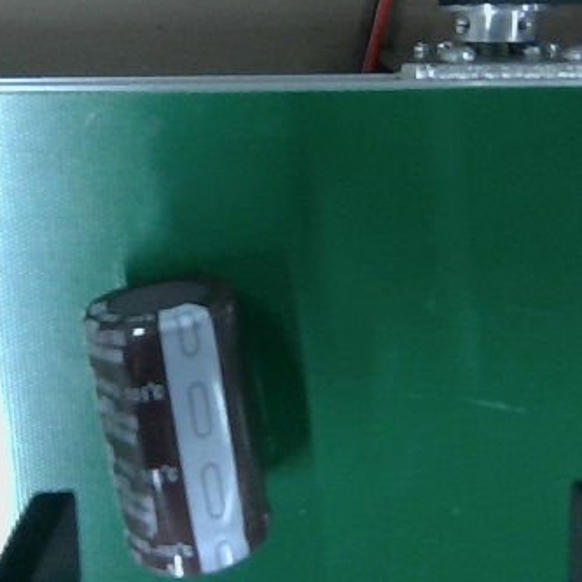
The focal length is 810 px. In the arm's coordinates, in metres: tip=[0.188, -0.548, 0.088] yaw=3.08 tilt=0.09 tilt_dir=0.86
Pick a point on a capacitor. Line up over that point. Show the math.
Capacitor: at (161, 339)
Spot straight below the gripper: (317, 460)
Error right in the picture ~ -0.029 m
Error up in the picture ~ 0.035 m
Picture right, in the arm's axes = (cos(yaw), sin(yaw)) = (cos(3.08), sin(3.08)) = (-0.998, 0.062)
Picture up, in the arm's axes = (-sin(yaw), cos(yaw)) = (-0.062, -0.998)
Move = error right * picture right + error up * picture up = -0.029 * (-0.998, 0.062) + 0.035 * (-0.062, -0.998) = (0.027, -0.037) m
Goal = tip + move = (0.188, -0.548) + (0.027, -0.037) = (0.215, -0.585) m
Distance to move = sqrt(0.027**2 + (-0.037)**2) = 0.046 m
Already lined up (within 0.02 m)? 0.046 >= 0.02, so no
